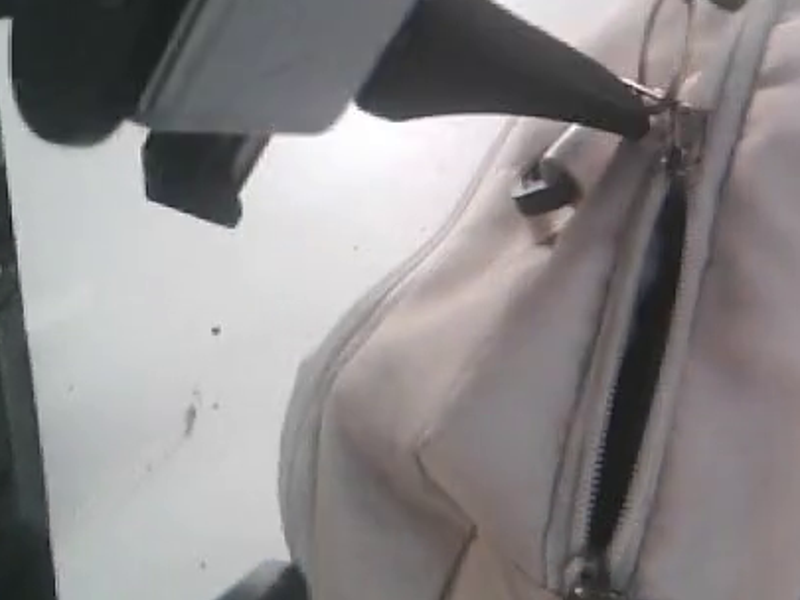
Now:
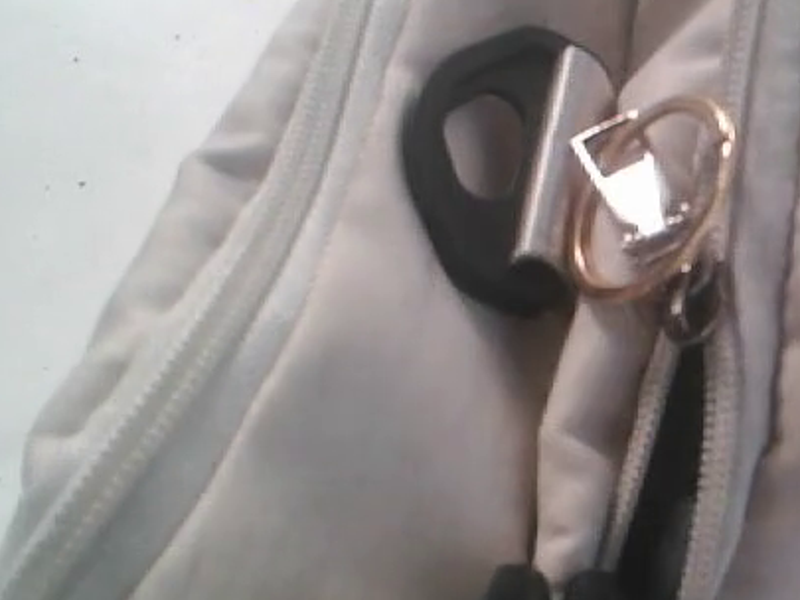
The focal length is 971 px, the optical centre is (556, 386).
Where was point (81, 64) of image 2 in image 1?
[361, 242]
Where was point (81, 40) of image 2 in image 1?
[362, 226]
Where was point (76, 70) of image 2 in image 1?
[357, 246]
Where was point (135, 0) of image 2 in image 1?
[399, 197]
